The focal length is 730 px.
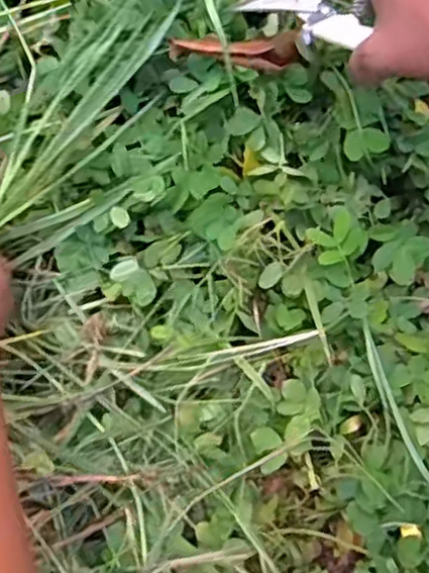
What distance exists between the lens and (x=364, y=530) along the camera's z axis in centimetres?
46.7

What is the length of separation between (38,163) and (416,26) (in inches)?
10.66

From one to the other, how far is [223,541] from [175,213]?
219mm

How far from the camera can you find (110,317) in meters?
0.515

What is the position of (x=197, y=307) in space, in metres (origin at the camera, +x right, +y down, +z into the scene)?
(-0.011, 0.014, 0.514)

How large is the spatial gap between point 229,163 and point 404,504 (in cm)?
25.7

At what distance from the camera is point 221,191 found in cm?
50.8

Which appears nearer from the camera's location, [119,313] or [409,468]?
[409,468]

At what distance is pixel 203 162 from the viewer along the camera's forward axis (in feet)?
1.677

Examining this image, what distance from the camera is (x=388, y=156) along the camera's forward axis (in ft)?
1.640

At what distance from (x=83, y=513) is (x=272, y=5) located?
1.108ft

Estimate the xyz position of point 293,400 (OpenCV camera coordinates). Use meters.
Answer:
(0.053, 0.073, 0.478)

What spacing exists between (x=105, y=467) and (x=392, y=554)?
191mm

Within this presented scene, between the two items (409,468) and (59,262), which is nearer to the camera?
(409,468)

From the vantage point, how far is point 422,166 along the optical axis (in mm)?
483

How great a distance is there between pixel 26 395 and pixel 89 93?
0.648 ft

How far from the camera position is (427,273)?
0.500 metres

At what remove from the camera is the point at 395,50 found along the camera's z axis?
35.8 centimetres

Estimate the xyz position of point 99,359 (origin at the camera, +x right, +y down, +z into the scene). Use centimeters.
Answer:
(-7.4, 4.7, 49.7)

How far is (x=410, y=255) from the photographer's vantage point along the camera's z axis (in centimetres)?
46.5
